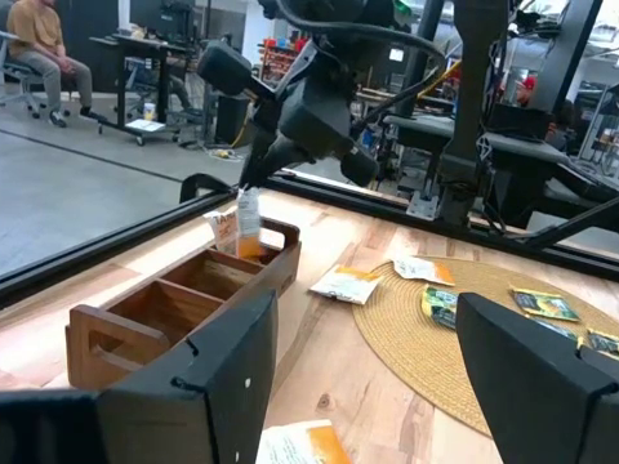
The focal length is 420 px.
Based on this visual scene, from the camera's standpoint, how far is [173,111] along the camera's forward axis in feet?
14.087

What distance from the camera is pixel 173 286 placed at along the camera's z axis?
0.371m

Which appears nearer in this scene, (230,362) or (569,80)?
(230,362)

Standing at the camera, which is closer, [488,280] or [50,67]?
[488,280]

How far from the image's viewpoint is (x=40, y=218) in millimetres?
2389

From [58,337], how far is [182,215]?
0.282 meters

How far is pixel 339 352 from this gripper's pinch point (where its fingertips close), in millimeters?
329

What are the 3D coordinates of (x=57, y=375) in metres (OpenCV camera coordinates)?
(-0.213, 0.122, 0.364)

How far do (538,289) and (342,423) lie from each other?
41.8 cm

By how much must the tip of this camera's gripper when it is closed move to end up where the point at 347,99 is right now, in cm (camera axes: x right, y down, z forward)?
(1.7, -13.8, 26.4)

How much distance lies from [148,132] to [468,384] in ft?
13.281

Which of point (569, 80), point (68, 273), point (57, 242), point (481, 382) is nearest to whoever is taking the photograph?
point (481, 382)

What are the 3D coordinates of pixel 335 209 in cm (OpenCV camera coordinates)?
(5.2, -4.4, 81.1)

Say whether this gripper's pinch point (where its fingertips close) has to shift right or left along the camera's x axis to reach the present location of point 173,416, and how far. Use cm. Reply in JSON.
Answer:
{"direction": "left", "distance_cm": 3.3}

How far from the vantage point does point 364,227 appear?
74.4 centimetres

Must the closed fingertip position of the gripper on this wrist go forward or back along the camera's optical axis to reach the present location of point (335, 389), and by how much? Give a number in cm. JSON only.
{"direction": "forward", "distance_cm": 26.9}

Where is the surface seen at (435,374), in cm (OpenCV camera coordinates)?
(12.5, 14.2, 40.7)

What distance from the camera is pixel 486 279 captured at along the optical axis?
0.602 meters

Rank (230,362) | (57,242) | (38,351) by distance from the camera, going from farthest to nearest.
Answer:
(57,242), (38,351), (230,362)

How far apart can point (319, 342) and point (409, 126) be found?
0.822m

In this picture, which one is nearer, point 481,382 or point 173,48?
point 481,382

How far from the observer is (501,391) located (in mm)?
81

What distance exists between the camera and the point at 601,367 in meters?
0.063

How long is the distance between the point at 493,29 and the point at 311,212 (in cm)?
41.1

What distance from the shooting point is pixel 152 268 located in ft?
1.709

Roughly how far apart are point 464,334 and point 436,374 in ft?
1.124

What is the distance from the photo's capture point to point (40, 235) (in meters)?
2.223
